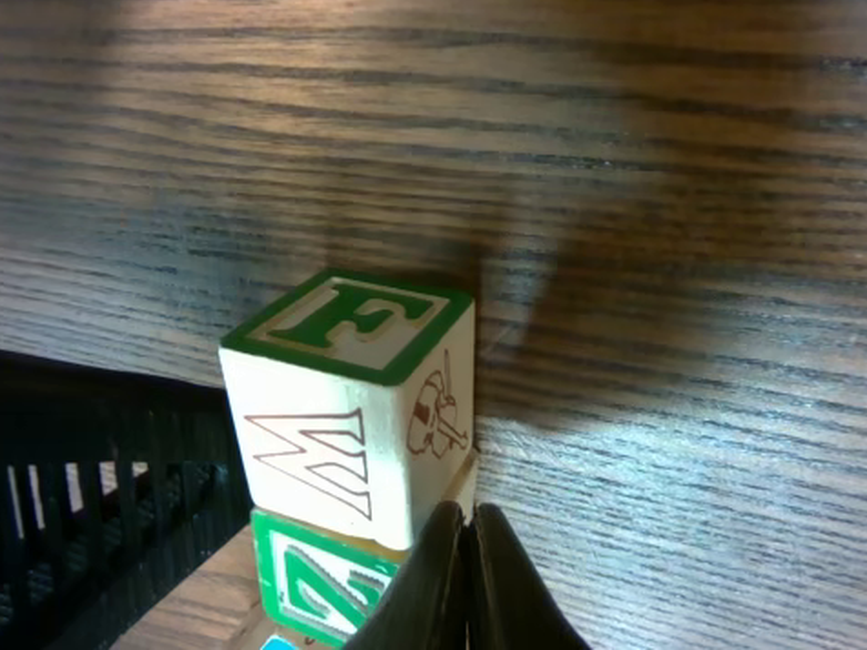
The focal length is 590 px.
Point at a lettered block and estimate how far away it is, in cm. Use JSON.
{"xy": [346, 361], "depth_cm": 8.0}
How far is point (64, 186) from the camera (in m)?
0.121
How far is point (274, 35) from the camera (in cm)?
9.0
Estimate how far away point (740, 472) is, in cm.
9.5
